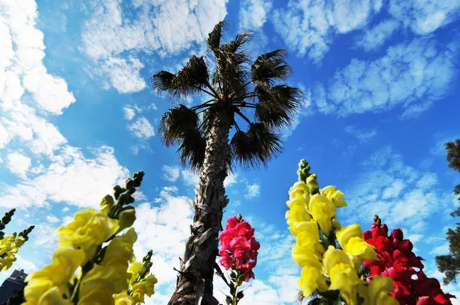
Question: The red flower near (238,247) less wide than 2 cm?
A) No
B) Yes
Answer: A

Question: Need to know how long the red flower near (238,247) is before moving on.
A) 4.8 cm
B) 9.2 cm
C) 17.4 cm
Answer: B

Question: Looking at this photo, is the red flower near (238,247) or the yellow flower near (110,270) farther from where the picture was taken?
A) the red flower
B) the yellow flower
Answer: A

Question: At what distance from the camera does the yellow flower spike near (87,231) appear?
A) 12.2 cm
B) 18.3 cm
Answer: B

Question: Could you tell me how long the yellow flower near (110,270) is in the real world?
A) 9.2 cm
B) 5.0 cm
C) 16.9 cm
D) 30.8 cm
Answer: B

